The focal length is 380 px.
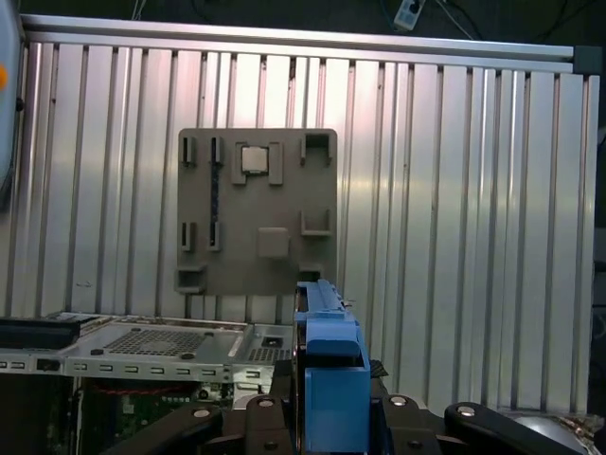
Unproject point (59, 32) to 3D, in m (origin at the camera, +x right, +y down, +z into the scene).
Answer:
(-0.327, -0.271, 0.501)

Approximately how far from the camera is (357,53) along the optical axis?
50.3cm

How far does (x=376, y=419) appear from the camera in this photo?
0.391 ft

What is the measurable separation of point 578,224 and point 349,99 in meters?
0.35

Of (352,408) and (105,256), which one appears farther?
(105,256)

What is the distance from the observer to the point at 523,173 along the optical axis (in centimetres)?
50.4

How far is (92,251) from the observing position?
493 mm

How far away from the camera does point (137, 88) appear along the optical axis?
0.50 meters

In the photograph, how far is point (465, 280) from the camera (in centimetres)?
49.6

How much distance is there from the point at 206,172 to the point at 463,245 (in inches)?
13.87

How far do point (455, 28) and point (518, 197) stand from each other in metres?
1.14

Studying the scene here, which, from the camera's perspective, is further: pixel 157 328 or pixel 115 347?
pixel 157 328

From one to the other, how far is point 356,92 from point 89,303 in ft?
1.48

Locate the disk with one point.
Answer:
[331,371]

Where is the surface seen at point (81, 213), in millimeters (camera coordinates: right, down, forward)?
(-291, -26, 493)

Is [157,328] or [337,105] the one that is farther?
[337,105]

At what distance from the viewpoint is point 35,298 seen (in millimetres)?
489

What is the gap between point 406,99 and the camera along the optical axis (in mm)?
504
